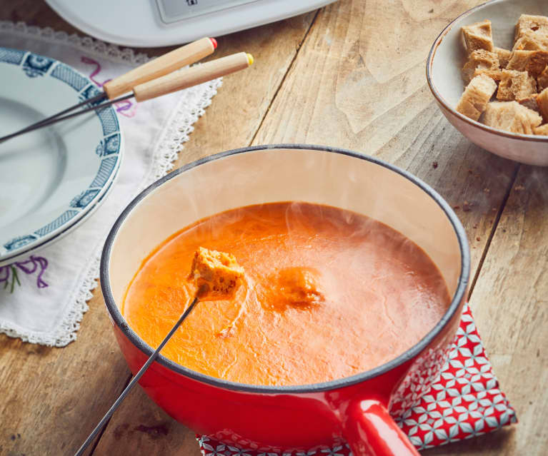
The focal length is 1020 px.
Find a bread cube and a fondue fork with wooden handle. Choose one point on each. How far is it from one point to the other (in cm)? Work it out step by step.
Bread cube: pixel (511, 117), depth ≈ 69.6 cm
Fondue fork with wooden handle: pixel (143, 74), depth ≈ 70.8 cm
Difference across the image ≈ 25.4 cm
Depth difference = 70.8 - 69.6 = 1.2 cm
Distance = sqrt(difference across the image^2 + depth difference^2) = sqrt(25.4^2 + 1.2^2) = 25.4 cm
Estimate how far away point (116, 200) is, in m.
0.761
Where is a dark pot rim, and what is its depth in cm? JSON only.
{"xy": [306, 387], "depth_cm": 51.5}
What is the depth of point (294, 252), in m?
0.632
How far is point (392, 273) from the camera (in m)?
0.610
